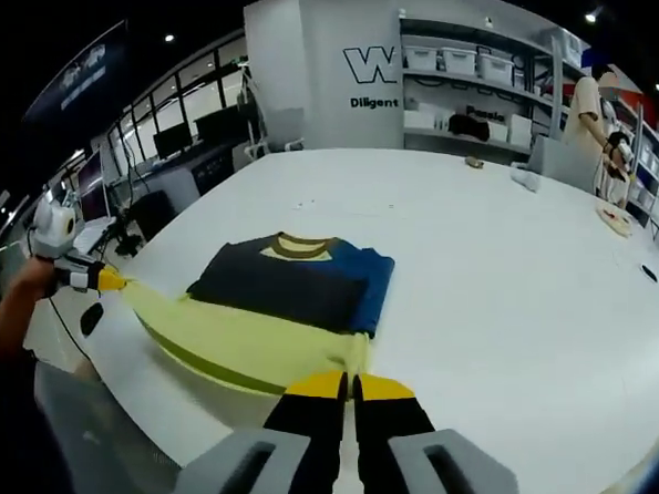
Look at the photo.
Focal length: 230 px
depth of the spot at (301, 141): 2.15 m
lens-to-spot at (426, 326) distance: 0.27 m
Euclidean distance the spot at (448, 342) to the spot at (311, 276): 0.22 m
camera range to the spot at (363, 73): 2.00 m
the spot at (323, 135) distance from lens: 2.57 m
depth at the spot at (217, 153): 2.12 m
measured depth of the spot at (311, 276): 0.36 m
